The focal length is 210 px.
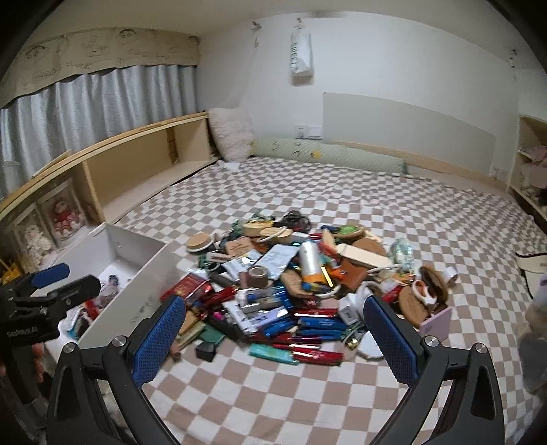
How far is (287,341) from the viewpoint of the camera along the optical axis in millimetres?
310

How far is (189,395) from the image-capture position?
0.23m

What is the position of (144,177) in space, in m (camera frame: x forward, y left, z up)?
(0.949, 0.704, 0.311)

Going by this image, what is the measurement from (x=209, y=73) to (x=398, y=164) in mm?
1341

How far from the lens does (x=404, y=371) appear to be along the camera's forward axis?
60 millimetres

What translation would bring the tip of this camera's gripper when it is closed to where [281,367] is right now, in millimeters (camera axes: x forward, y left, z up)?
(155, -8, -169)

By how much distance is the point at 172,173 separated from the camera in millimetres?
996

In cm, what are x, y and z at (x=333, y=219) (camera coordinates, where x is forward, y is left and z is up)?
(63.1, -17.7, 4.9)

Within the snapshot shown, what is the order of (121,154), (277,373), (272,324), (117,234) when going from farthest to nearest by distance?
(121,154) → (117,234) → (272,324) → (277,373)

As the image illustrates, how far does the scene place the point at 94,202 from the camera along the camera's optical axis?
20.34 inches

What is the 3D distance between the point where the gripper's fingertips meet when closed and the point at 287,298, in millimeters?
265

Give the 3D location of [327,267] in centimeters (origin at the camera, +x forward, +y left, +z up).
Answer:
(43.8, -11.0, -6.8)

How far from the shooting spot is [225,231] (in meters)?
0.61

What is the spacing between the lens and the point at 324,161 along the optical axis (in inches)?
42.38

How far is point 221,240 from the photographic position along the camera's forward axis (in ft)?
1.79

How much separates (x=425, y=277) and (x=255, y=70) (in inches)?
53.58

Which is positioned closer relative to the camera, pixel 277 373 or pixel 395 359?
pixel 395 359

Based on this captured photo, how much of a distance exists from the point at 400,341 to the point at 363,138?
124.7 cm

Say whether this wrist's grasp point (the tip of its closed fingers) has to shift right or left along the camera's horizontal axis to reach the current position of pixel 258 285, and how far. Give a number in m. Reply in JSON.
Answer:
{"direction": "left", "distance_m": 0.032}

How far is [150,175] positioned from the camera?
989mm

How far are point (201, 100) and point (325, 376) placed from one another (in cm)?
163.1

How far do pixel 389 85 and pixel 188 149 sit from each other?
1.22 metres

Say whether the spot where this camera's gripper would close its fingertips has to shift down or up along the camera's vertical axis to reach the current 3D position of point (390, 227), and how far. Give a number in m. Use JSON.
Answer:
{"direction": "up", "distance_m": 0.063}

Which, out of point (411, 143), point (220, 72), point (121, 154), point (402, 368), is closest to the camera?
point (402, 368)

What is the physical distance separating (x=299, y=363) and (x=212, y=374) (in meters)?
0.14

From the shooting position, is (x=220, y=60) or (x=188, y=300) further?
(x=220, y=60)
